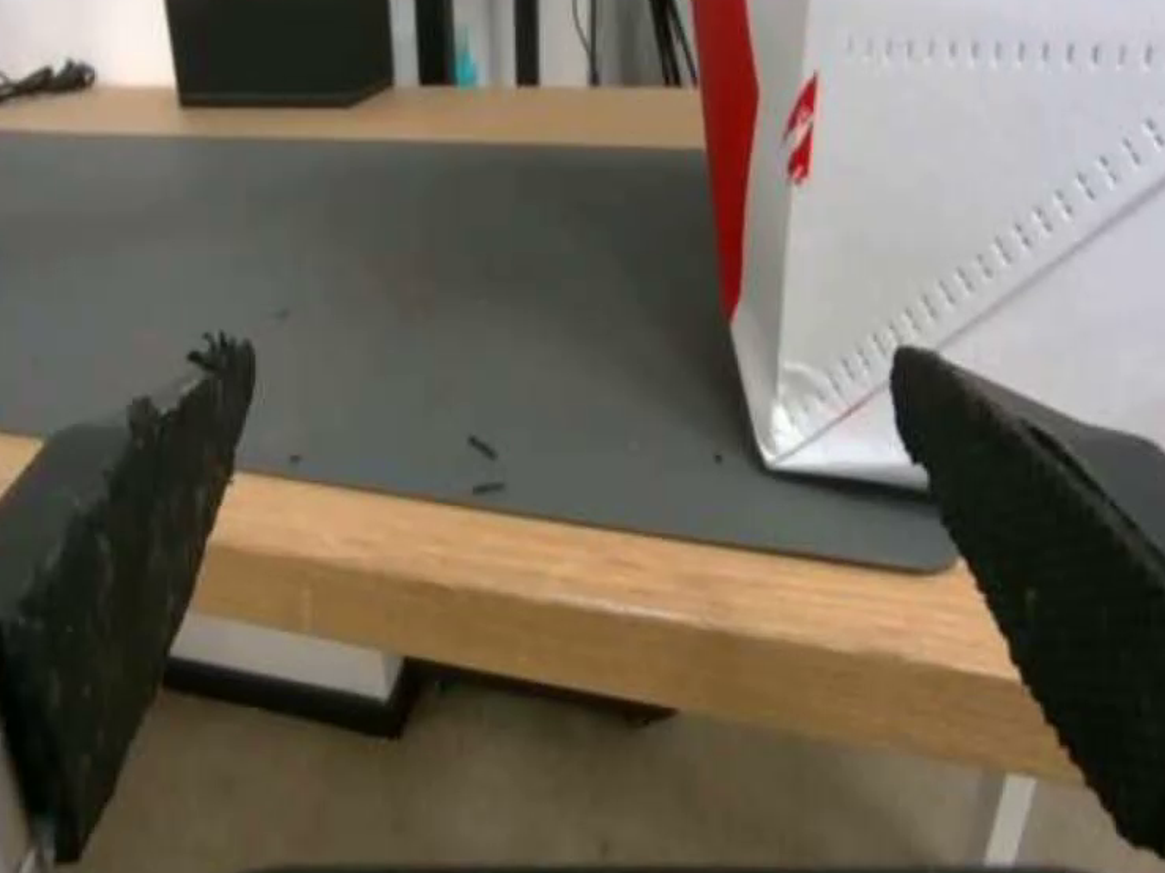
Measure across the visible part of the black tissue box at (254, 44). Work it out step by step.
Physical size: about 22.7 cm
Endpoints: (172, 49), (389, 36)
Apparent size = sqrt((389 - 172)^2 + (49 - 36)^2) = 217 px
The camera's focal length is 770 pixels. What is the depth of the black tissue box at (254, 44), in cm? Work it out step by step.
Depth = focal length * physical size / apparent size = 770 * 22.7 / 217 = 80.5 cm
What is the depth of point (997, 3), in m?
0.194
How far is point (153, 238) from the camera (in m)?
0.470
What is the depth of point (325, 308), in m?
0.379
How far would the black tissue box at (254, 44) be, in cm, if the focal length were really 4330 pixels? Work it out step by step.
Depth = focal length * physical size / apparent size = 4330 * 22.7 / 217 = 453.0 cm
